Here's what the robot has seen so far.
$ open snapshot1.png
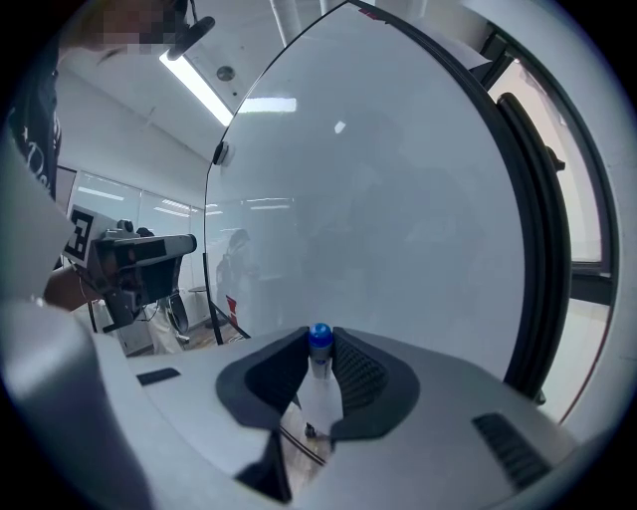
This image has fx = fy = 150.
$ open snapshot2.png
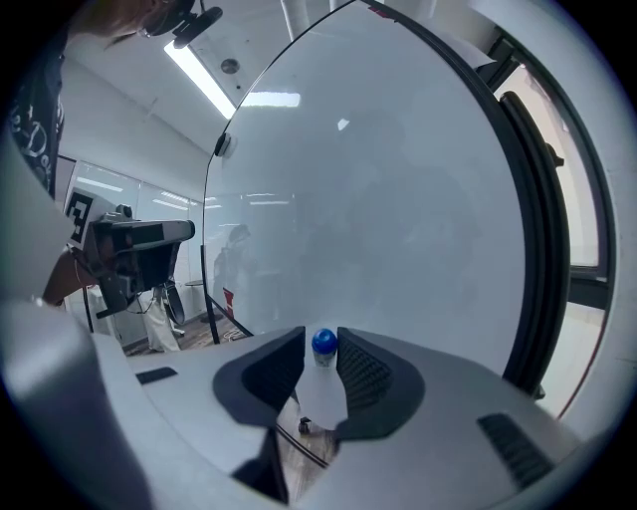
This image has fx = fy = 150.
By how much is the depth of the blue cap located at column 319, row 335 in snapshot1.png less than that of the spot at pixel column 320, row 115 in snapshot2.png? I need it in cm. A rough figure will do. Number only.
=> 8
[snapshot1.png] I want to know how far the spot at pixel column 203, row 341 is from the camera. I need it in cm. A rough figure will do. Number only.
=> 204
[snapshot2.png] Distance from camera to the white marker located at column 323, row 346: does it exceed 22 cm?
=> no
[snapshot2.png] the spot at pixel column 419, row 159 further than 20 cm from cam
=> no
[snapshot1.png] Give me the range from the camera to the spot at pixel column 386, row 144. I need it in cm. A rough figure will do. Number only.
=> 12
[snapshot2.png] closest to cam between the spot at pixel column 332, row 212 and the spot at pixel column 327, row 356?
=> spot at pixel column 327, row 356
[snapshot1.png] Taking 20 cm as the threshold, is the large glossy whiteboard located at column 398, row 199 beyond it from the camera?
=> no
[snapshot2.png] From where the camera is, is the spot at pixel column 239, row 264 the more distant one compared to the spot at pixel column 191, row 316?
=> no
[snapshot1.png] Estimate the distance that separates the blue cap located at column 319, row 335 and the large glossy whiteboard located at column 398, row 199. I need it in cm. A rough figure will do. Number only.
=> 13
